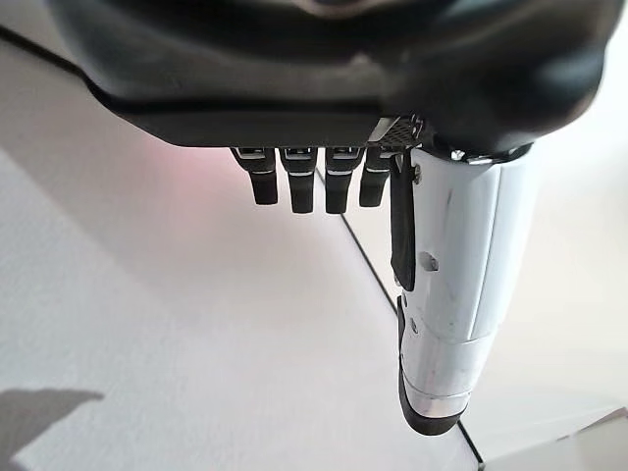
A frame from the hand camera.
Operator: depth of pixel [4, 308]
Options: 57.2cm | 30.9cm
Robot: 57.2cm
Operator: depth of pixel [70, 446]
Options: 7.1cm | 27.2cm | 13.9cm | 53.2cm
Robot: 53.2cm
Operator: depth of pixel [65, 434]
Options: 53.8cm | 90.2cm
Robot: 53.8cm
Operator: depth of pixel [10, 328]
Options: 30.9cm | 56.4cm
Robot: 56.4cm
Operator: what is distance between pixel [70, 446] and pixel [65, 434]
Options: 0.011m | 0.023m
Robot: 0.023m
